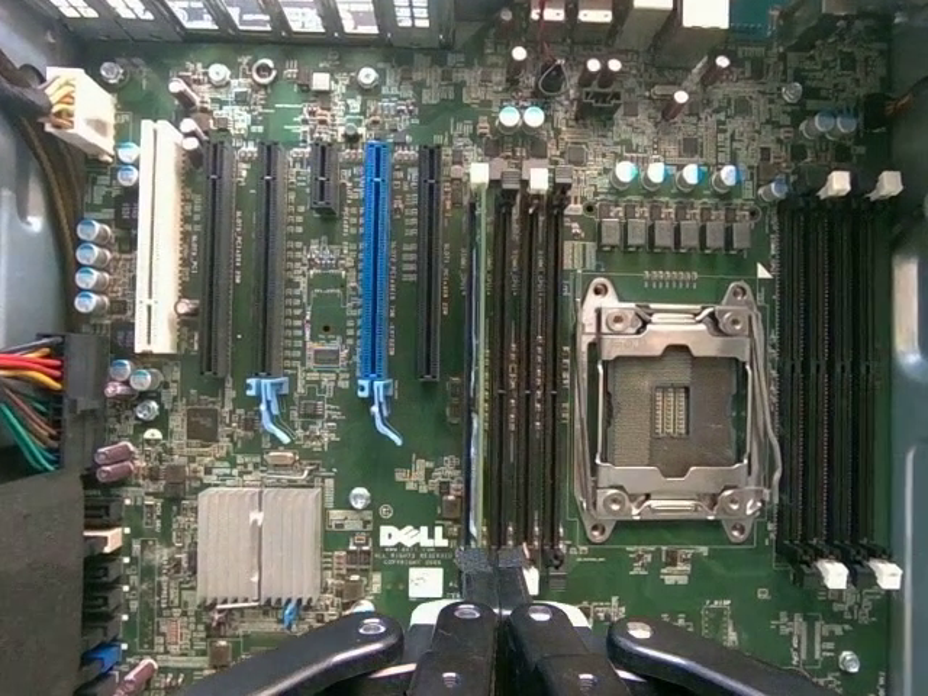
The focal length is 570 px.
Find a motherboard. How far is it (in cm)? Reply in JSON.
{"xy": [487, 293], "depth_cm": 22.5}
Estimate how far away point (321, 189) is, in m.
0.216
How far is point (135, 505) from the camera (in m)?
0.221
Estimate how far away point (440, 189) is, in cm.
22.0
